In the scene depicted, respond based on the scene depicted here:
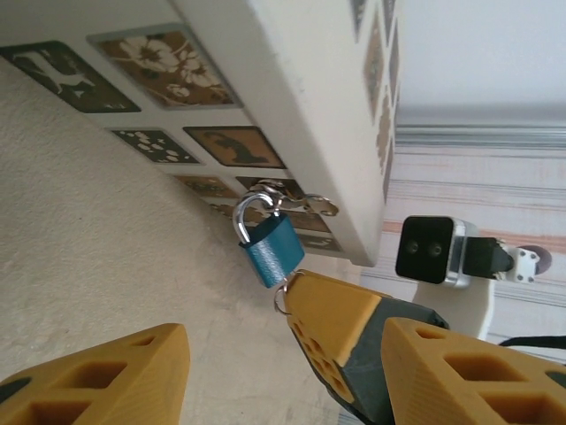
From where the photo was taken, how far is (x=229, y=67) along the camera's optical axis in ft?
0.265

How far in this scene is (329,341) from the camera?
5.92 inches

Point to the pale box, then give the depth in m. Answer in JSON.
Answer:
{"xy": [292, 97], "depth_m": 0.087}

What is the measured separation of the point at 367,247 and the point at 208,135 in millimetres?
128

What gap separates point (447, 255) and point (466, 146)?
2.345 ft

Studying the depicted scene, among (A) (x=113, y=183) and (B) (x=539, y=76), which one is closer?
(A) (x=113, y=183)

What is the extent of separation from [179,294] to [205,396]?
7.6 cm

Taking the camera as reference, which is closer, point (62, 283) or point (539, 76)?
point (62, 283)

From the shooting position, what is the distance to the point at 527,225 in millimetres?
704

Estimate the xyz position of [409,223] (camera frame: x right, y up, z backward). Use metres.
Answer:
(0.086, -0.009, -0.227)

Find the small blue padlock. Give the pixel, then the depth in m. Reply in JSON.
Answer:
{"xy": [272, 251], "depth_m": 0.147}

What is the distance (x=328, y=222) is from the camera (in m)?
0.170

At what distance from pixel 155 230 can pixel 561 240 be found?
80.6 centimetres

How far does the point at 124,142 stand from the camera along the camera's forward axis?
0.441ft

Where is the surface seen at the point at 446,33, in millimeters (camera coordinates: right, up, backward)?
(320, 339, -654)

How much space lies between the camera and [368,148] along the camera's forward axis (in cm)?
16.4

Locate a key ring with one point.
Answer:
(281, 297)

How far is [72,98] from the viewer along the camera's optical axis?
10.9cm

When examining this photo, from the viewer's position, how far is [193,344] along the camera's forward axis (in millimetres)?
191

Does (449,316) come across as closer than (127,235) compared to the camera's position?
No
